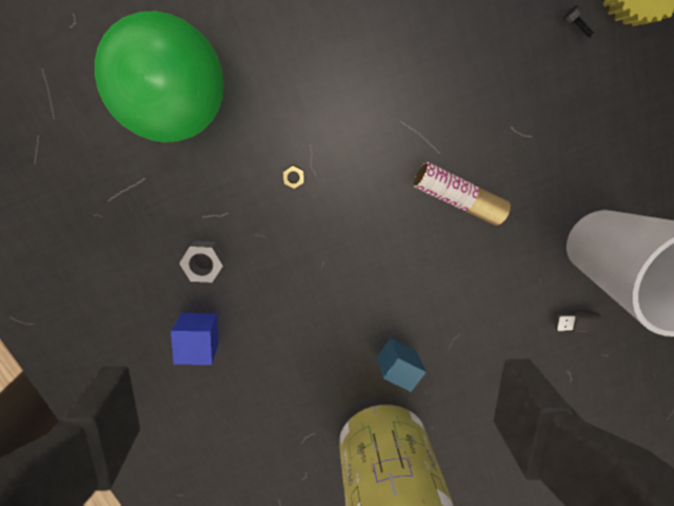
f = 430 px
Input: How far is the block at (x=400, y=365) from where the picture was taken, in mm?
Output: 312 mm
Input: what is distance of the ball at (x=159, y=76) to the camera
(Unit: mm)
Output: 203 mm
Input: Let me know the depth of the nut at (x=290, y=182). (Unit: mm)
Output: 285 mm
Input: What's the camera's distance to the cube at (x=195, y=338), in mm?
Output: 294 mm
Input: What's the distance between the can at (x=390, y=461) and the cube at (x=195, y=338), in mm?
Output: 160 mm
Input: Now find how far the ball at (x=159, y=76) is from the nut at (x=290, y=182). (Unit: mm)
Output: 105 mm
Input: For pixel (x=663, y=389) and the can at (x=390, y=461), whose distance to the camera is larger?
Output: pixel (x=663, y=389)
